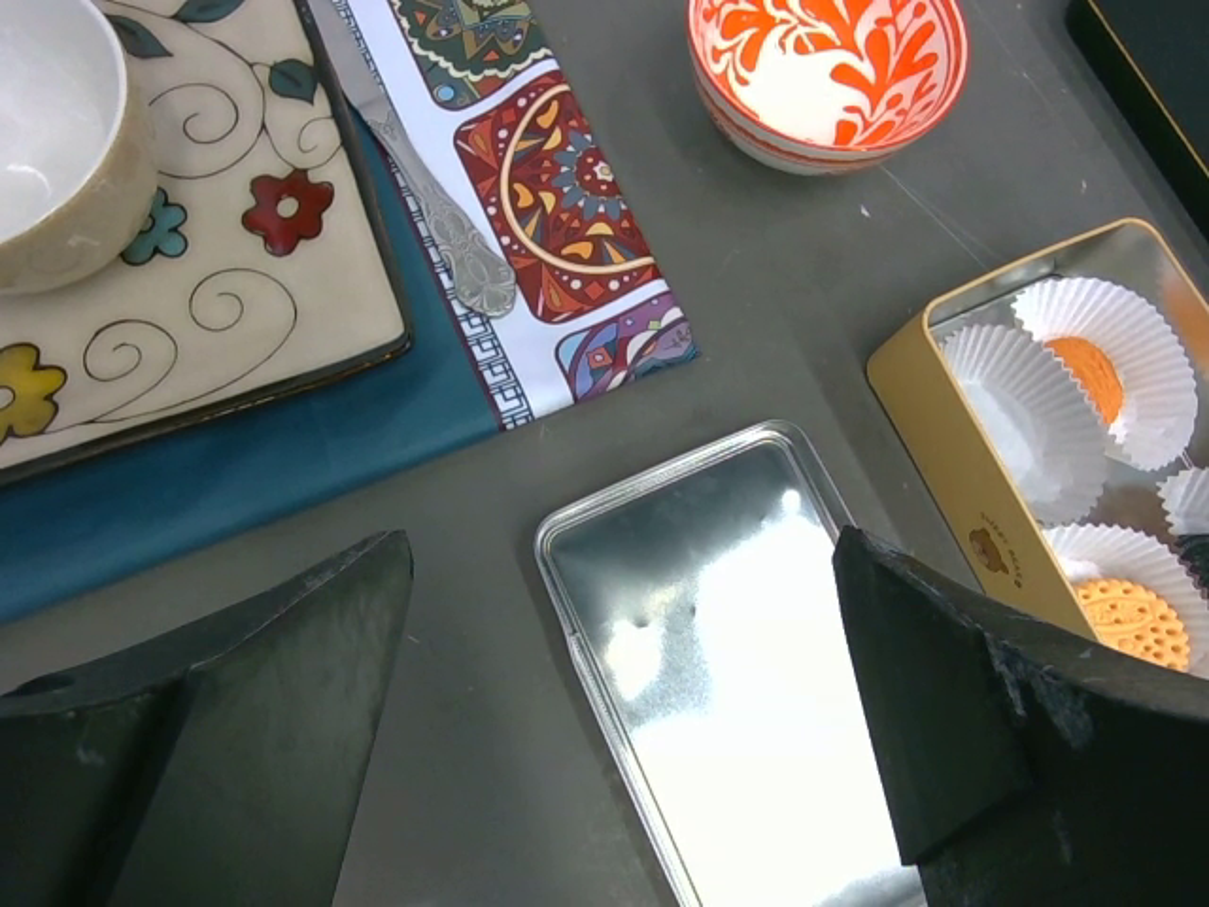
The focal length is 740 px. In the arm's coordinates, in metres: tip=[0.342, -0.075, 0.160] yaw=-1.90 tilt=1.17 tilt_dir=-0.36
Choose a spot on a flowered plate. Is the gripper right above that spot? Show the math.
Flowered plate: pixel (254, 291)
Where the gripper would land: (597, 613)
Offset right in the picture ≈ -0.138 m
Offset up in the picture ≈ 0.122 m
Picture right, in the arm's axes = (cos(yaw), sin(yaw)) = (cos(-1.90), sin(-1.90)) = (-0.323, -0.946)
Picture up, in the arm's axes = (-sin(yaw), cos(yaw)) = (0.946, -0.323)
Move = offset right × picture right + offset up × picture up = -0.138 × (-0.323, -0.946) + 0.122 × (0.946, -0.323) = (0.160, 0.091) m
Target = tip + move = (0.342, -0.075) + (0.160, 0.091) = (0.502, 0.016) m
Length of the move = √(0.160² + 0.091²) = 0.184 m
Lined up (within 0.02 m)? 0.184 ≥ 0.02, so no
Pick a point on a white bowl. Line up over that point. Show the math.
White bowl: pixel (78, 55)
Where the gripper would land: (597, 613)
Offset right in the picture ≈ -0.193 m
Offset up in the picture ≈ 0.192 m
Picture right, in the arm's axes = (cos(yaw), sin(yaw)) = (cos(-1.90), sin(-1.90)) = (-0.323, -0.946)
Picture up, in the arm's axes = (-sin(yaw), cos(yaw)) = (0.946, -0.323)
Move = offset right × picture right + offset up × picture up = -0.193 × (-0.323, -0.946) + 0.192 × (0.946, -0.323) = (0.244, 0.121) m
Target = tip + move = (0.342, -0.075) + (0.244, 0.121) = (0.586, 0.046) m
Length of the move = √(0.244² + 0.121²) = 0.272 m
Already lined up (within 0.02 m)? 0.272 ≥ 0.02, so no
